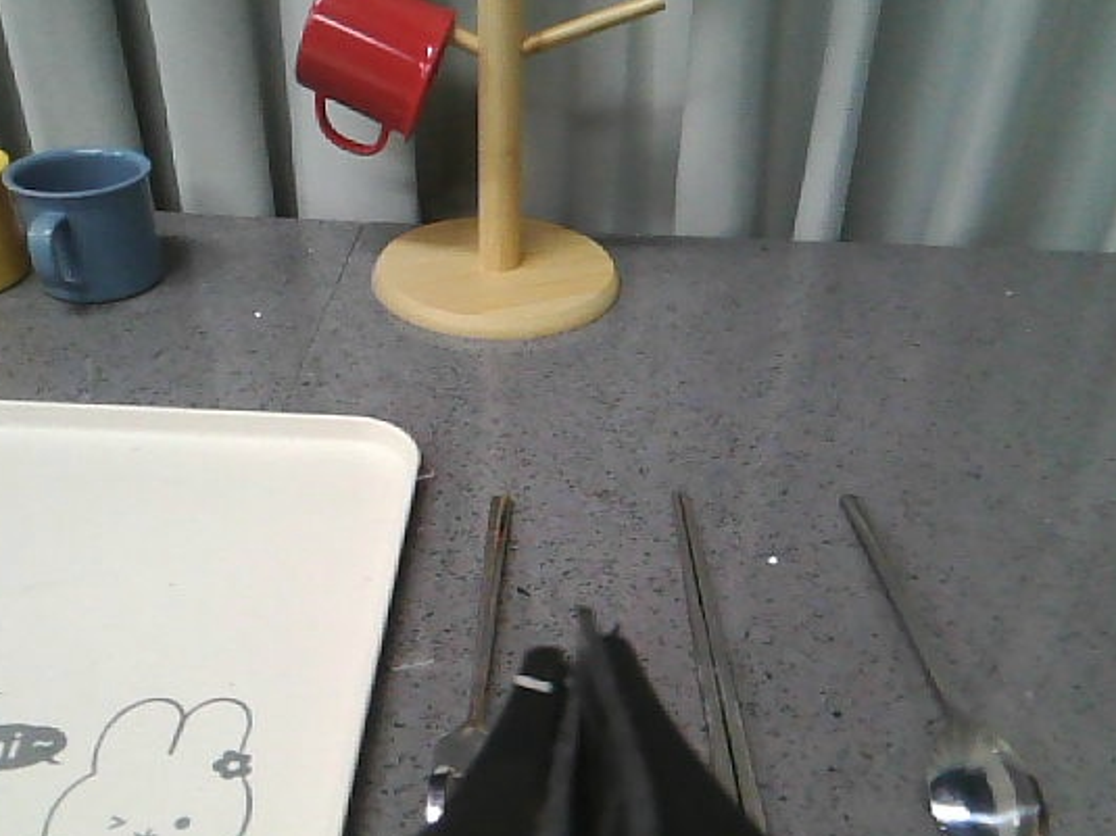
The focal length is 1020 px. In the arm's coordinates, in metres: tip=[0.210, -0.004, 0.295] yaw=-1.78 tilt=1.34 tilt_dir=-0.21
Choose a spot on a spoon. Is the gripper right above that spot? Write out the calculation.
Spoon: pixel (989, 809)
Going straight down, the gripper lands: below the image
Error right in the image ~ 0.130 m
Error up in the image ~ 0.131 m
Image right, in the arm's axes = (cos(yaw), sin(yaw)) = (cos(-1.78), sin(-1.78)) = (-0.208, -0.978)
Image up, in the arm's axes = (-sin(yaw), cos(yaw)) = (0.978, -0.208)
Move = error right * image right + error up * image up = 0.130 * (-0.208, -0.978) + 0.131 * (0.978, -0.208) = (0.101, -0.154) m
Target = tip + move = (0.210, -0.004) + (0.101, -0.154) = (0.311, -0.158) m
Length of the move = sqrt(0.101**2 + (-0.154)**2) = 0.184 m
Lined up (within 0.02 m)? 0.184 >= 0.02, so no
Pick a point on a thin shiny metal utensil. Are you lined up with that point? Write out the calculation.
Thin shiny metal utensil: pixel (729, 747)
Going straight down, the gripper lands: below the image
Error right in the image ~ 0.050 m
Error up in the image ~ 0.152 m
Image right, in the arm's axes = (cos(yaw), sin(yaw)) = (cos(-1.78), sin(-1.78)) = (-0.208, -0.978)
Image up, in the arm's axes = (-sin(yaw), cos(yaw)) = (0.978, -0.208)
Move = error right * image right + error up * image up = 0.050 * (-0.208, -0.978) + 0.152 * (0.978, -0.208) = (0.138, -0.081) m
Target = tip + move = (0.210, -0.004) + (0.138, -0.081) = (0.348, -0.085) m
Length of the move = sqrt(0.138**2 + (-0.081)**2) = 0.160 m
Lined up (within 0.02 m)? 0.160 >= 0.02, so no
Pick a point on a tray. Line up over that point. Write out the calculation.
Tray: pixel (144, 591)
Going straight down, the gripper lands: below the image
Error right in the image ~ -0.166 m
Error up in the image ~ 0.217 m
Image right, in the arm's axes = (cos(yaw), sin(yaw)) = (cos(-1.78), sin(-1.78)) = (-0.208, -0.978)
Image up, in the arm's axes = (-sin(yaw), cos(yaw)) = (0.978, -0.208)
Move = error right * image right + error up * image up = -0.166 * (-0.208, -0.978) + 0.217 * (0.978, -0.208) = (0.247, 0.117) m
Target = tip + move = (0.210, -0.004) + (0.247, 0.117) = (0.457, 0.113) m
Length of the move = sqrt(0.247**2 + 0.117**2) = 0.273 m
Lined up before moving (within 0.02 m)? 0.273 >= 0.02, so no
